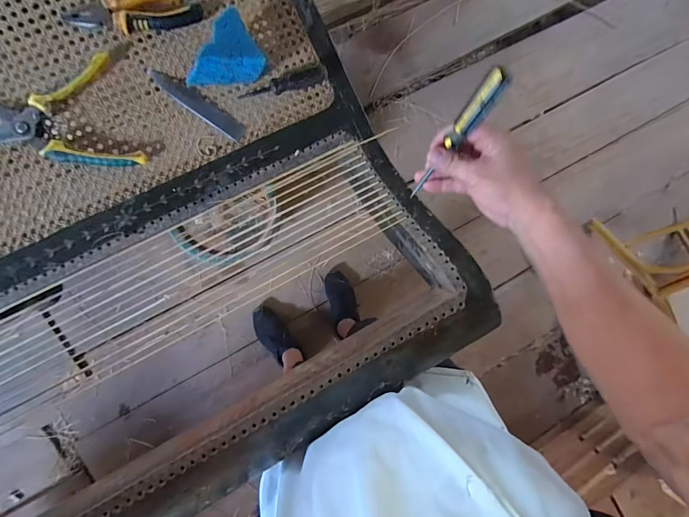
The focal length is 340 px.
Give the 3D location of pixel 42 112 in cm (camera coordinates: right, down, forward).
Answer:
(-38.2, -18.4, 41.4)

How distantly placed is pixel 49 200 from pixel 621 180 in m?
1.920

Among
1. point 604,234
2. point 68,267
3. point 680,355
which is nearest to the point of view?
point 680,355

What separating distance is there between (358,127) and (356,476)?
45.7 centimetres

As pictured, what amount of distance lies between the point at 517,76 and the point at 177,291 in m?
1.572

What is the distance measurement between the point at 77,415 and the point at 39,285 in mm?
1049

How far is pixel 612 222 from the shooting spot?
4.814ft

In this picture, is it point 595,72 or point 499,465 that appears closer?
point 499,465

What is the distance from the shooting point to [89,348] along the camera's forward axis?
1.164m

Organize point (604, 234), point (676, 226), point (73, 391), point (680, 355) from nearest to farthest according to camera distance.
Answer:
point (680, 355) → point (73, 391) → point (604, 234) → point (676, 226)

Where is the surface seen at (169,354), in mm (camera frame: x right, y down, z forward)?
(-631, 344, 1190)

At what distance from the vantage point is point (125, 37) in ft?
1.418

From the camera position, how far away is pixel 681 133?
1.566 meters

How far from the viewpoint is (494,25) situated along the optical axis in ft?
4.689

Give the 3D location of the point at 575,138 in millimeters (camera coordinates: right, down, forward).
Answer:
(975, -508, 1467)

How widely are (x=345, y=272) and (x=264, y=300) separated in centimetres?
31.7

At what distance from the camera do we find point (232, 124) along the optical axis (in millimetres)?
479

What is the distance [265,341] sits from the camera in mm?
1208

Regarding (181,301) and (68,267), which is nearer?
(68,267)

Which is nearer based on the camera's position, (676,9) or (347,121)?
(347,121)

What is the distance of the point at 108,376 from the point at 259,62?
1197mm

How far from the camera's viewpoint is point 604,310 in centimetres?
32.1

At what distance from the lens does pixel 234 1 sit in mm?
467
